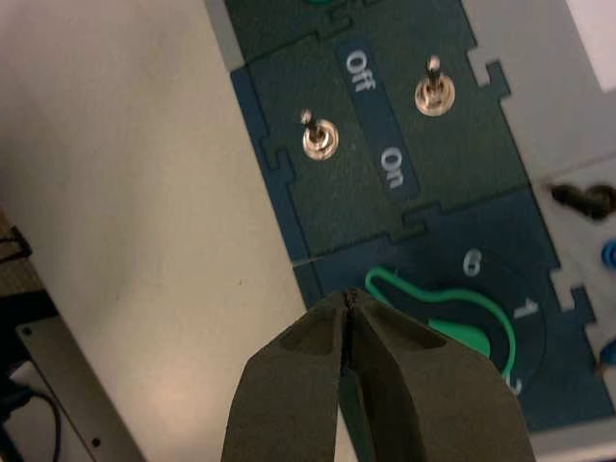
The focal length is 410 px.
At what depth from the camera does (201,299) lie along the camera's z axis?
11.92 inches

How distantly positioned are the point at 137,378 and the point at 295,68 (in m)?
0.263

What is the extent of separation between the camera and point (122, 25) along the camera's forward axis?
1.048 feet

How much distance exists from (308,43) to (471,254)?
0.393 ft

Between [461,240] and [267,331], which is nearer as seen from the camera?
[461,240]

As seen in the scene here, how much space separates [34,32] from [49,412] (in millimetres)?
370

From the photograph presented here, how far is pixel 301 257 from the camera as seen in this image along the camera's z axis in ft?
0.629

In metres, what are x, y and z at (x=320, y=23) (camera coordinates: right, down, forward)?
(0.006, -0.095, 0.187)

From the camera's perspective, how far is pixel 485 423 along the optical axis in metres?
0.069

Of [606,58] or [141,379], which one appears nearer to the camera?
[606,58]

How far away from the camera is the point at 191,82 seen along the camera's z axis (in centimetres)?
30.3

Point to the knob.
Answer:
[470,337]

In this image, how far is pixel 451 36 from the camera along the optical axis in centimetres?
17.1

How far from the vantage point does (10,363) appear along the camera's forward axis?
1.429 ft

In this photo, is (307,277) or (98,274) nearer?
(307,277)

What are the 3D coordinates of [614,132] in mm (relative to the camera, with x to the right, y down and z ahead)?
(121, -39, 156)

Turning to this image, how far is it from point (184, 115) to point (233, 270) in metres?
0.120

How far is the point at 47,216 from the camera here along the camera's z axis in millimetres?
341
